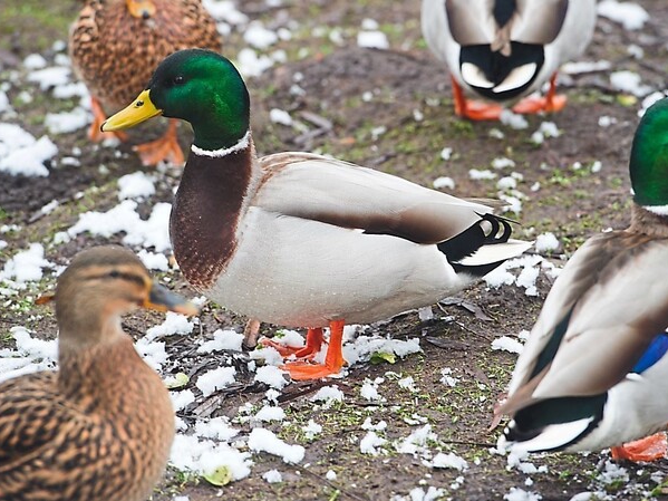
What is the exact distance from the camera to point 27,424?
3.06 m

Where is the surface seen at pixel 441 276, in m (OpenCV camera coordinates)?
(0.40, 0.10, 4.30)

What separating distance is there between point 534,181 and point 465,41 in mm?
806

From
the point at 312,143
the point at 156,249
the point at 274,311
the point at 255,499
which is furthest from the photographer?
the point at 312,143

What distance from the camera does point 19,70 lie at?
24.3 ft

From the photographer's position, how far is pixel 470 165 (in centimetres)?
612

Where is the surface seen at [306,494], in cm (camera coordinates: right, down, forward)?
(-9, 77, 362)

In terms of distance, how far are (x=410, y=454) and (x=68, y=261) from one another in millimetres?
2243

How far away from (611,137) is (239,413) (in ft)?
10.1

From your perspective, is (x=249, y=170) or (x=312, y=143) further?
(x=312, y=143)

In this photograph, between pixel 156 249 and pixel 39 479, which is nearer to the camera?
pixel 39 479

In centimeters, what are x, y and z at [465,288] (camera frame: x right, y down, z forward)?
(51, 15, 444)

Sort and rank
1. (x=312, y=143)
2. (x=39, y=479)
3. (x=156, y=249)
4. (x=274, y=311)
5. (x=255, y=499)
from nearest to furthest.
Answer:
1. (x=39, y=479)
2. (x=255, y=499)
3. (x=274, y=311)
4. (x=156, y=249)
5. (x=312, y=143)

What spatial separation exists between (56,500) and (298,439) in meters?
1.06

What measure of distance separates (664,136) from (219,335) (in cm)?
197

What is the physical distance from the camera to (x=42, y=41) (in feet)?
25.7

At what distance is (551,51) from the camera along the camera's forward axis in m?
5.93

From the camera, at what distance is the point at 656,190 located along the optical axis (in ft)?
12.5

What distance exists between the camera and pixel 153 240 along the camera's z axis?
547cm

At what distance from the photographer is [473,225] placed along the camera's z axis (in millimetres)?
4386

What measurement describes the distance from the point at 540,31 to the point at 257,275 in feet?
8.09

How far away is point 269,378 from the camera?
4.33 m

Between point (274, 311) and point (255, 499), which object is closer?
point (255, 499)
